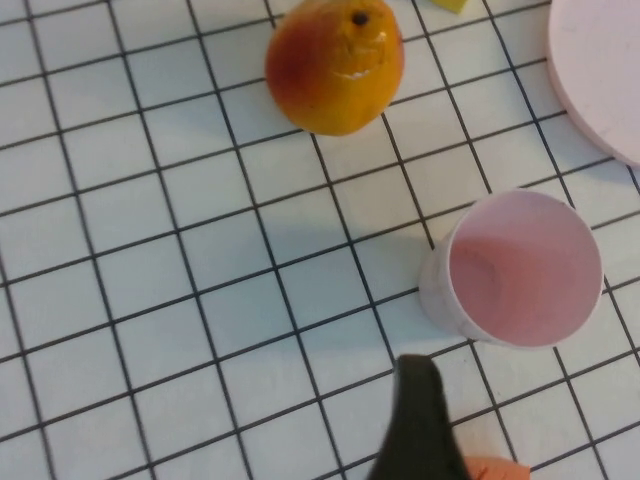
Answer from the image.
the spot at pixel (422,259) further from lens than the spot at pixel (302,37)
Reply YES or NO. YES
the spot at pixel (588,43) further from lens than the spot at pixel (210,351)
Reply YES or NO. YES
Any idea how far the spot at pixel (210,351) is from the spot at pixel (588,43)? Tell me briefly. About 332 mm.
How far does the camera sit from the spot at pixel (520,39)? Tell me briefly. Its depth is about 432 mm.
Range to the spot at pixel (150,191)? Tell me briefly. Maybe 377 mm.
does the camera sit more than 910 mm from the spot at pixel (558,379)
Reply YES or NO. NO
Any idea how far the spot at pixel (422,259) is from the spot at pixel (558,379)? Tell me briefly. About 112 mm, straight-line.
